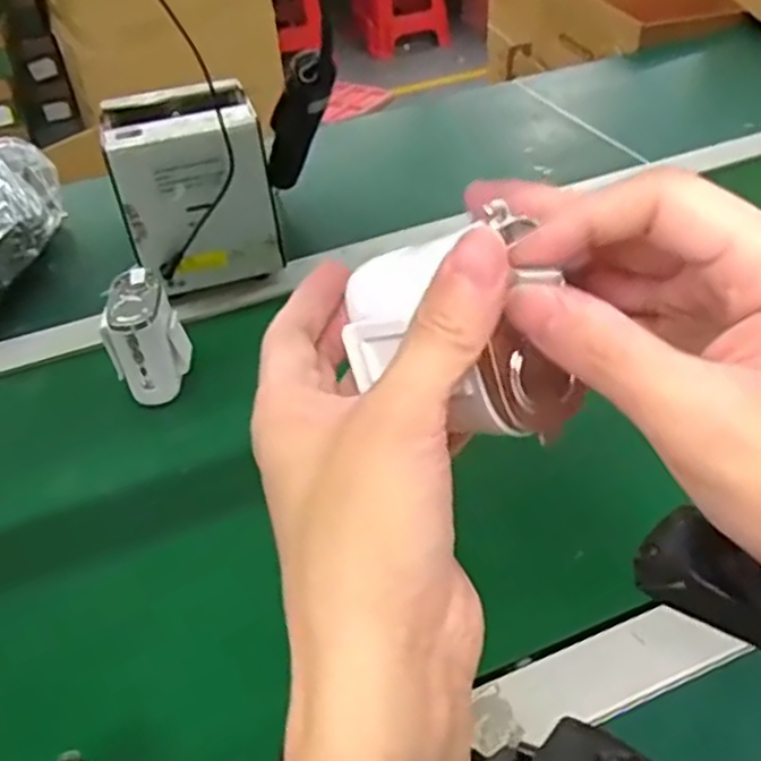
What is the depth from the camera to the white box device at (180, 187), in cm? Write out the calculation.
Edge pixels: (170, 88), (209, 287)
True span parallel to the image plane: about 18.2 cm
Span in the image = sqrt((209 - 170)^2 + (287 - 88)^2) = 203 px
Focal length: about 770 px
Depth = focal length * true span / span in the image = 770 * 18.2 / 203 = 69.0 cm
